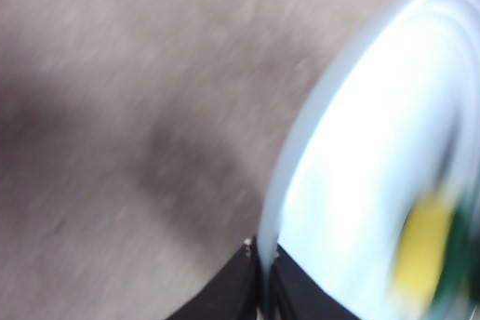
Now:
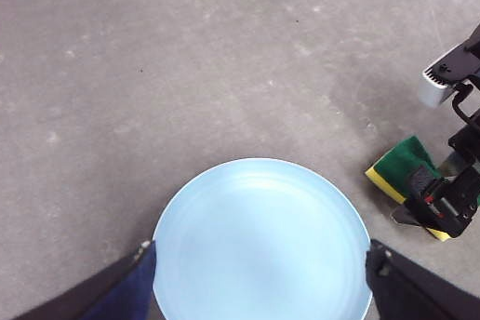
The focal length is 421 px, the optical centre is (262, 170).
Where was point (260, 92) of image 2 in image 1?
out of view
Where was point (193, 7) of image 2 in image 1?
out of view
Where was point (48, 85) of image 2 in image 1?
out of view
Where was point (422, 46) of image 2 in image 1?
out of view
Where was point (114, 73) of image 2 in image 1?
out of view
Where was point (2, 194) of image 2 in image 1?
out of view
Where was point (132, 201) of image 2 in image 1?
out of view
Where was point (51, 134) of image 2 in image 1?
out of view
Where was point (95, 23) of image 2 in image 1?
out of view
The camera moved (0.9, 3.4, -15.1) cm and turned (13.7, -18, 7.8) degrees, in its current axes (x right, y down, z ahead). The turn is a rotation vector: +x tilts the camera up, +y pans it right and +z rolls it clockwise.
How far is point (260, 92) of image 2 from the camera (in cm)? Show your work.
In image 1: out of view, so can't triangulate
Depth by eye ≈ 51.6 cm
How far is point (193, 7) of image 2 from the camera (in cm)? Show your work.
In image 1: out of view, so can't triangulate
Depth by eye ≈ 58.3 cm
